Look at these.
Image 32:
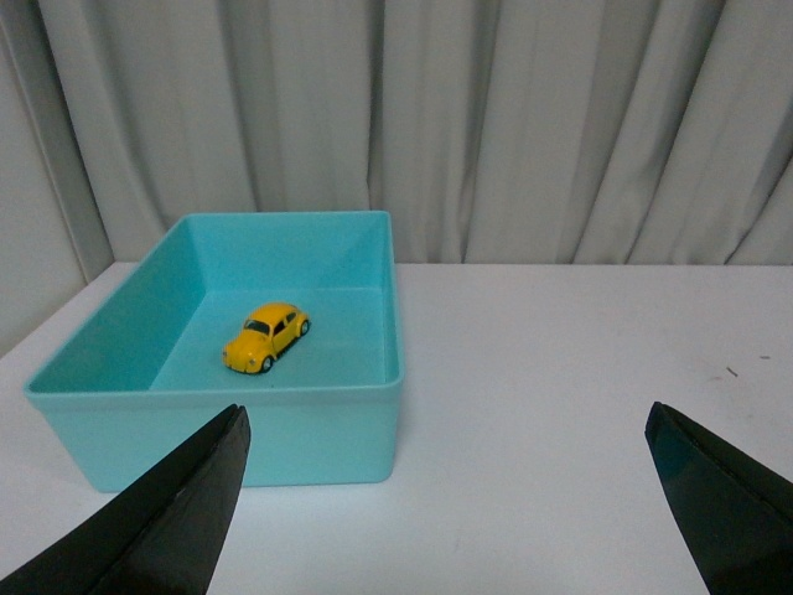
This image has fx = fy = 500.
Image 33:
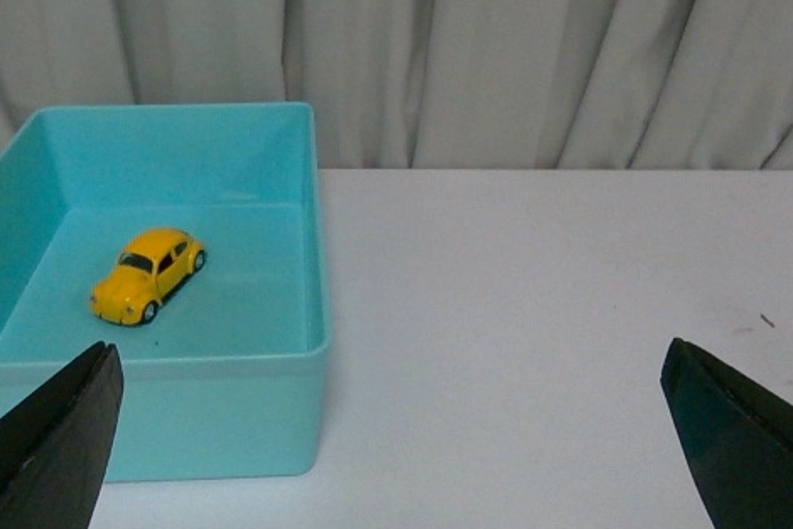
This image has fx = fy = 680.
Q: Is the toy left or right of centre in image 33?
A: left
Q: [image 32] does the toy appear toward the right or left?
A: left
